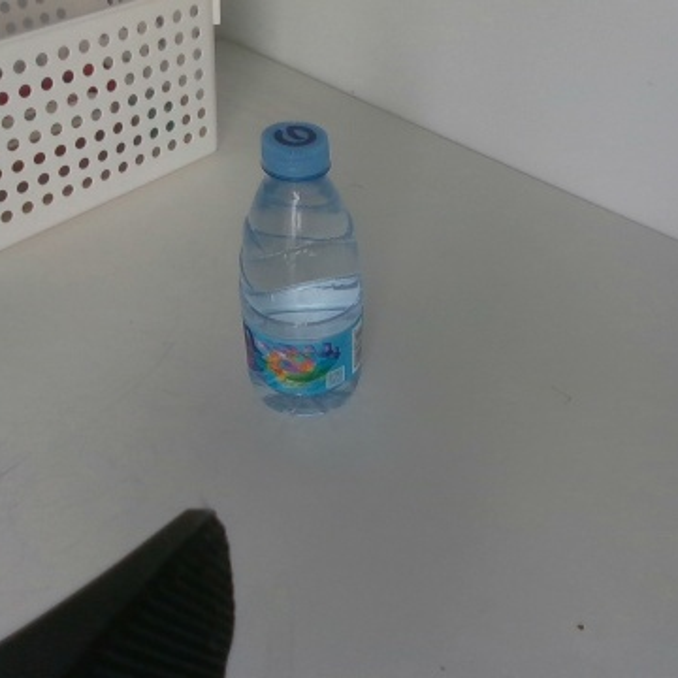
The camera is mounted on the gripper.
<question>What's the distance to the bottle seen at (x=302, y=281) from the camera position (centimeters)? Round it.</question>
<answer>The camera is separated from the bottle seen at (x=302, y=281) by 42 centimeters.</answer>
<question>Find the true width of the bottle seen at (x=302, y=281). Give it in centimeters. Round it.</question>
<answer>For the bottle seen at (x=302, y=281), the width is 6 centimeters.</answer>
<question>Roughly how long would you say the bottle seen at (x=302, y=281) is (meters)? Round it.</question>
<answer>Along its longest axis, the bottle seen at (x=302, y=281) measures 0.16 meters.</answer>
